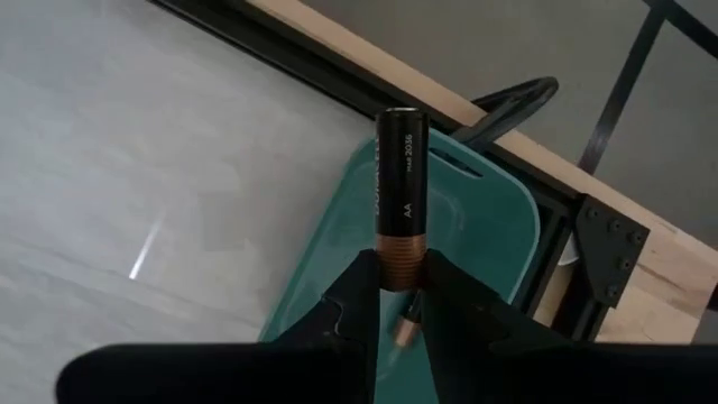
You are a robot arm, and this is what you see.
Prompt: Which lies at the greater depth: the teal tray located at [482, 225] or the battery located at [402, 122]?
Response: teal tray

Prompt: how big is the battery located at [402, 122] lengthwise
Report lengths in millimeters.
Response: 49

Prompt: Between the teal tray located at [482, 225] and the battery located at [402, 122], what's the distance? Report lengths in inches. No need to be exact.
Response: 6

